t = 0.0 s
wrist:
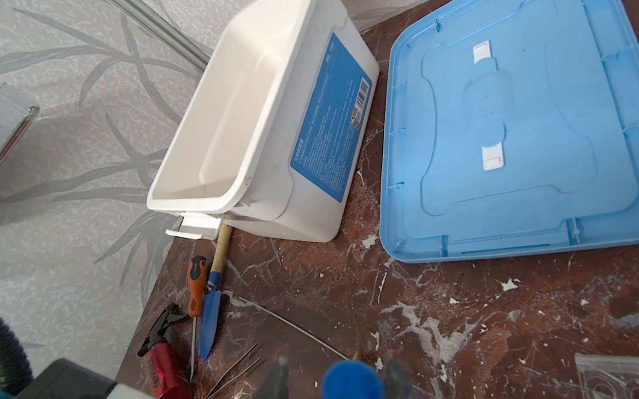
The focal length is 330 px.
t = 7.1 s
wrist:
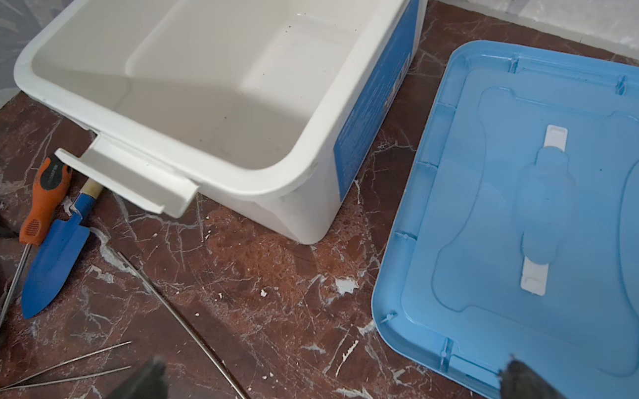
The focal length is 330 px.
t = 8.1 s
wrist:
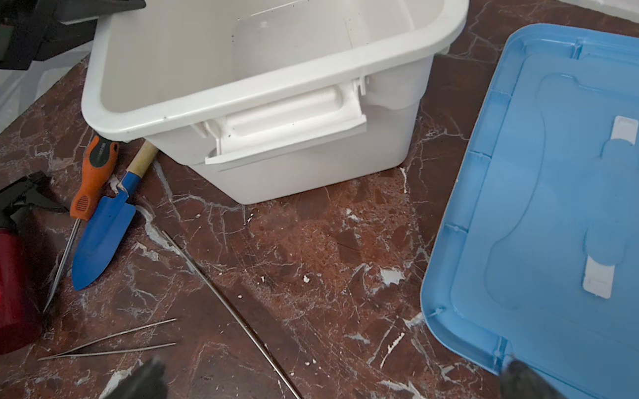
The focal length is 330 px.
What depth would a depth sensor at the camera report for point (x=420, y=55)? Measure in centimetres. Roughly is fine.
18 centimetres

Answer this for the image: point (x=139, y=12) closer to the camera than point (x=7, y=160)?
yes

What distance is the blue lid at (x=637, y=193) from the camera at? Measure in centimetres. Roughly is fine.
28 centimetres

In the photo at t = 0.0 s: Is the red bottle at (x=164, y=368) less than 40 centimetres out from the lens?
no

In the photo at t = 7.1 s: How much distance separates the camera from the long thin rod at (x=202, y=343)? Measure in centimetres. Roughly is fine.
31 centimetres

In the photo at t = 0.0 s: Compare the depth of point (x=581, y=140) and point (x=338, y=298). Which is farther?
point (x=338, y=298)

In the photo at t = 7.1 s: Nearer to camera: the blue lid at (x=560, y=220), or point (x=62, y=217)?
the blue lid at (x=560, y=220)

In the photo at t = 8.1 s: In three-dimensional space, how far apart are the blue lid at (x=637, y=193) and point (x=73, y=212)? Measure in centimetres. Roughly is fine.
55 centimetres

